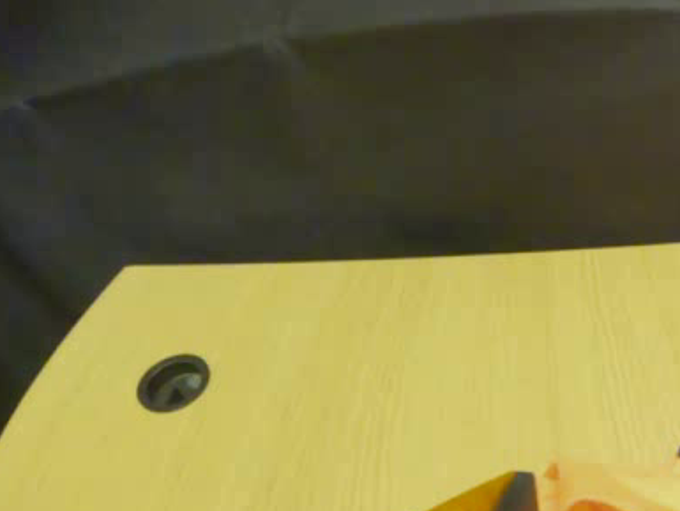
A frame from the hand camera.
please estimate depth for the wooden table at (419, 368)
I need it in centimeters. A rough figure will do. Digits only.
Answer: 32
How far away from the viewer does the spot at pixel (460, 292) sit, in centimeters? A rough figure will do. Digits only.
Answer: 37
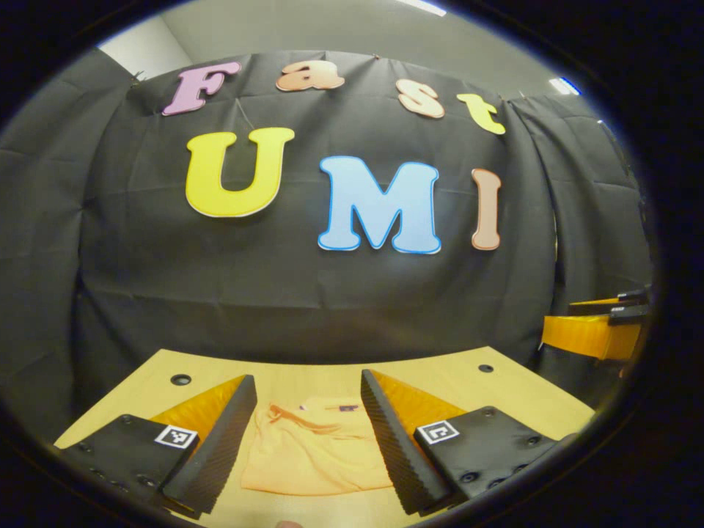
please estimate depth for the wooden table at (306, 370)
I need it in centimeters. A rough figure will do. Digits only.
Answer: 57
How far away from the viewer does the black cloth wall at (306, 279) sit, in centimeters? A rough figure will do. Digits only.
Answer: 64
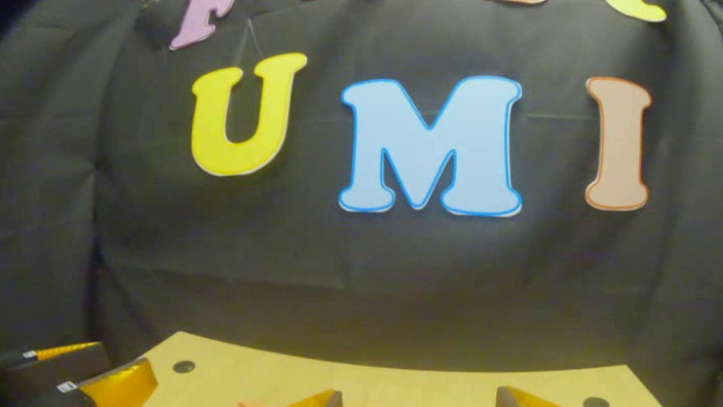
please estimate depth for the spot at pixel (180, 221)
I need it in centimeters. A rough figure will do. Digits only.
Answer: 73
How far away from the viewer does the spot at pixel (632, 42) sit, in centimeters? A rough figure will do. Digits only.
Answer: 46
